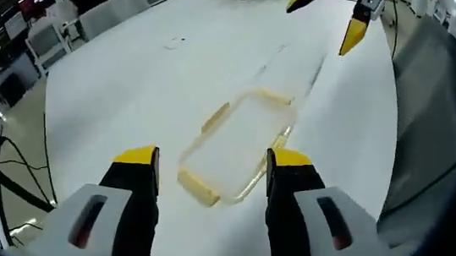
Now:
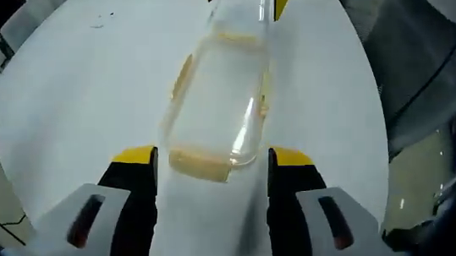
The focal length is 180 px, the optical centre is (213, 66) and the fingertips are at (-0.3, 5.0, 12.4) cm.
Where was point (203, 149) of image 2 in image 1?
[206, 178]
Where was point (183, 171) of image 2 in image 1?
[184, 187]
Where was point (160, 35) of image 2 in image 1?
[214, 73]
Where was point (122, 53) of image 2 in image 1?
[179, 78]
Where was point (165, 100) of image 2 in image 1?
[196, 132]
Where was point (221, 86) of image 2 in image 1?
[243, 135]
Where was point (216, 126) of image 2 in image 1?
[224, 165]
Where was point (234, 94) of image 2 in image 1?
[251, 145]
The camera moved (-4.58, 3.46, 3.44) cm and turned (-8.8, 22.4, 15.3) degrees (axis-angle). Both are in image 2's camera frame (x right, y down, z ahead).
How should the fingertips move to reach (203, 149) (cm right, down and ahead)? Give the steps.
Match in image 1: (206, 178)
Lens distortion: too large to triangulate
Estimated depth ≈ 17.7 cm
Right of the camera ≈ -1.0 cm
Down from the camera ≈ 8.9 cm
From the fingertips = (right, down, depth) - fingertips = (-1.0, 8.9, 17.7) - (-0.3, 5.0, 12.4) = (-0.7, 3.9, 5.3) cm
Would the fingertips close on that exact spot? no
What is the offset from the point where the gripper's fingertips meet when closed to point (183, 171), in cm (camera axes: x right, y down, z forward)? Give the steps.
Match in image 1: (184, 187)
Lens distortion: too large to triangulate
Estimated depth ≈ 16.2 cm
Right of the camera ≈ -3.1 cm
Down from the camera ≈ 11.0 cm
From the fingertips = (right, down, depth) - fingertips = (-3.1, 11.0, 16.2) - (-0.3, 5.0, 12.4) = (-2.8, 6.0, 3.8) cm
Would the fingertips close on that exact spot? no
